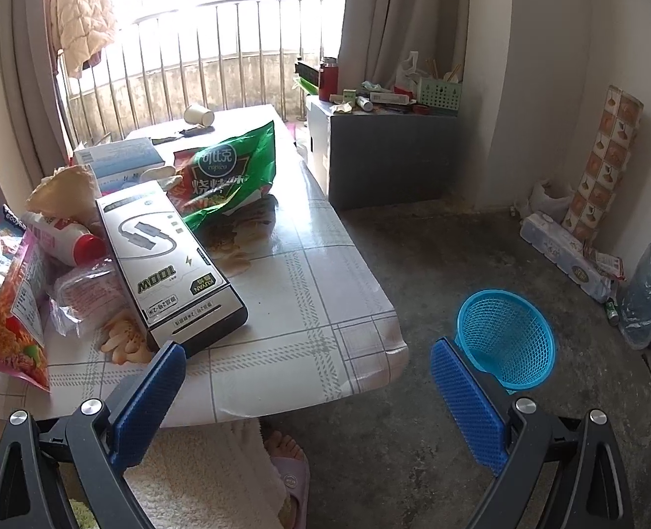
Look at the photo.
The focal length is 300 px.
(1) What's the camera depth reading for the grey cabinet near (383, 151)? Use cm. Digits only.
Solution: 108.2
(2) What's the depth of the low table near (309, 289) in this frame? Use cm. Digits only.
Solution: 27.0
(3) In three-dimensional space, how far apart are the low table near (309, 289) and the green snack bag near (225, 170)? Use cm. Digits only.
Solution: 24.8
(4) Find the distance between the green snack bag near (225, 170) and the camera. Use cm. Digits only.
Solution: 40.9
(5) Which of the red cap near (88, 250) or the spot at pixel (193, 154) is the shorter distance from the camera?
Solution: red cap near (88, 250)
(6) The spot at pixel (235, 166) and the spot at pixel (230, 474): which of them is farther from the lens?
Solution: spot at pixel (235, 166)
